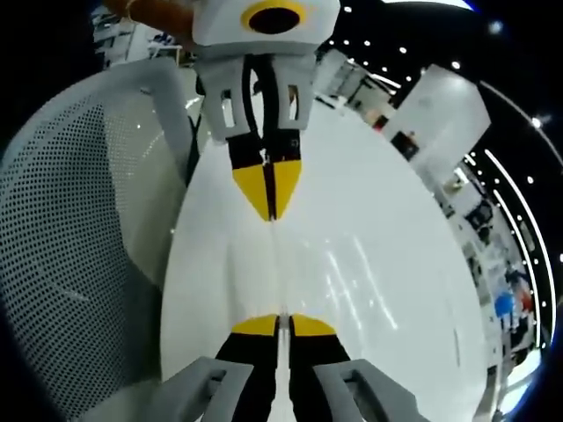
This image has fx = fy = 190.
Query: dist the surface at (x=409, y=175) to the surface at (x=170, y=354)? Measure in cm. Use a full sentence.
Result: The direct distance between the surface at (x=409, y=175) and the surface at (x=170, y=354) works out to 101.5 cm.
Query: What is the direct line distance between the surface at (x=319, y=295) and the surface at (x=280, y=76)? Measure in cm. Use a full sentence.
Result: Measured in 3D, the distance from the surface at (x=319, y=295) to the surface at (x=280, y=76) is 20.5 cm.
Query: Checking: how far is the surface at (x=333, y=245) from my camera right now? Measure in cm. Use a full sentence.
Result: The surface at (x=333, y=245) sits 24.0 cm from the camera.
